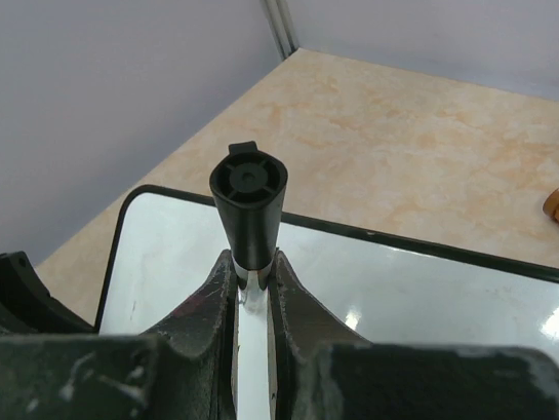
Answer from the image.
Of the two, the black-and-white marker at (247, 191) and pixel (10, 263), which one is farther back?
Pixel (10, 263) is deeper.
I need to know if pixel (20, 109) is closer than 70 cm to the camera.
Yep.
How far is it from the black-and-white marker at (247, 191) over to pixel (248, 41) in centimeters?
Approximately 69.9 cm.
Who is nearer to the camera, pixel (414, 178) or pixel (100, 190)?
Going with pixel (414, 178).
Camera distance of pixel (477, 219) in centimeters?
That's 39.7 cm.
Determine the distance from pixel (10, 263) to pixel (100, 190). Give it in centimeters.
Estimated: 37.4 cm.
Camera-to-pixel (408, 213) range in centimeters?
42.6 cm from the camera.
For this image, determine the depth of pixel (248, 41). Give it in centimeters.
Roughly 70.6 cm from the viewpoint.
